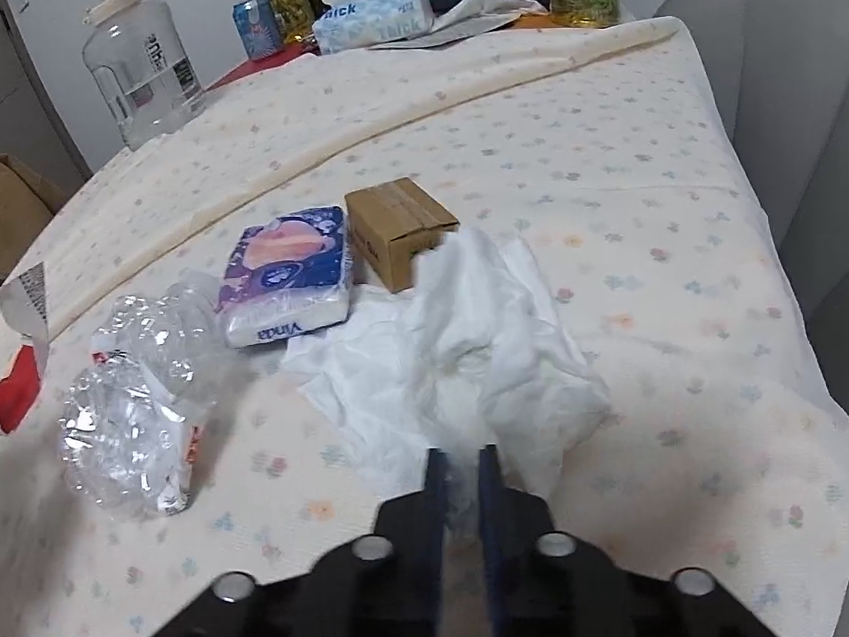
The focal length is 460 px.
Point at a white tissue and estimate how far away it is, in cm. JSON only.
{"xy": [466, 360], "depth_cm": 13.6}
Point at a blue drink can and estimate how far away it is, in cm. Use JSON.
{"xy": [256, 24], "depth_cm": 53.3}
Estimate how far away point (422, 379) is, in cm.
13.5
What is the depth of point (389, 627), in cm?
6.4
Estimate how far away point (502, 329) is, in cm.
13.3
